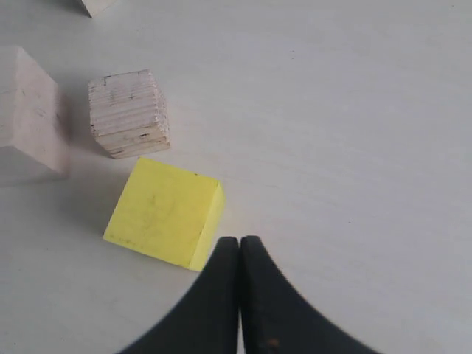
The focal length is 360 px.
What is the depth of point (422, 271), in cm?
27.3
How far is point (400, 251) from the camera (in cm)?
27.8
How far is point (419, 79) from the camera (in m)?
0.326
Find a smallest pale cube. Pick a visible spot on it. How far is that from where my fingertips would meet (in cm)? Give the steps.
Where the fingertips would meet: at (239, 264), depth ≈ 12.0 cm
Smallest pale cube: at (128, 110), depth ≈ 27.3 cm
Ahead = object depth - fingertip depth = 27.3 - 12.0 = 15.3 cm
Right of the fingertips ≈ -8.1 cm
Down from the fingertips ≈ -7.3 cm
Total distance = sqrt(ahead^2 + right^2 + down^2) = sqrt(15.3^2 + (-8.1)^2 + (-7.3)^2) = 18.8 cm
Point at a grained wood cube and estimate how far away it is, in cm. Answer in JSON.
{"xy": [33, 102], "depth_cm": 25.7}
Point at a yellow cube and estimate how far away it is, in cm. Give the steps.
Pixel: (166, 215)
Opposite edges: (152, 256), (181, 169)
Apparent span = sqrt((181 - 152)^2 + (256 - 169)^2) = 92 px
True span ≈ 5.8 cm
Depth = focal length * true span / apparent span = 360 * 5.8 / 92 = 22.7 cm
